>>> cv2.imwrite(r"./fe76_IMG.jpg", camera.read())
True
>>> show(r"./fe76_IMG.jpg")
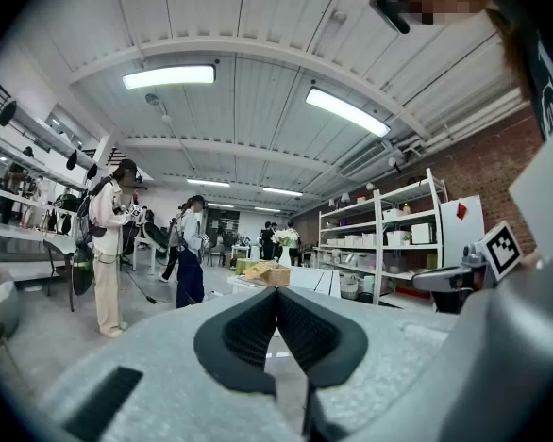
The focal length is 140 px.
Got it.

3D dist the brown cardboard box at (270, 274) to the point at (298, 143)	2.66 m
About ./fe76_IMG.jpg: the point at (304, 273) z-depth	1.08 m
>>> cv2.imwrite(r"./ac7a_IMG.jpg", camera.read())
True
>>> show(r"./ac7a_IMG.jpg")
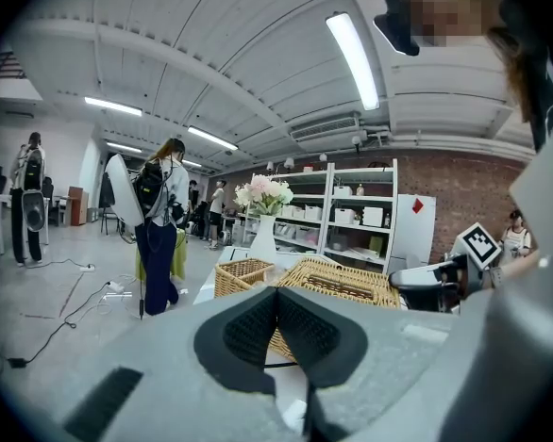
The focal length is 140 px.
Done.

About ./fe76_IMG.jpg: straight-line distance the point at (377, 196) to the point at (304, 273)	2.16 m
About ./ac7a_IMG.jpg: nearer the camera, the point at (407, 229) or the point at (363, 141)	the point at (407, 229)
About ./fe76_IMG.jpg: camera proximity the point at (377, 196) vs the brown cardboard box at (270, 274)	the brown cardboard box at (270, 274)
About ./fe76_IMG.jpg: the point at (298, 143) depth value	2.61 m
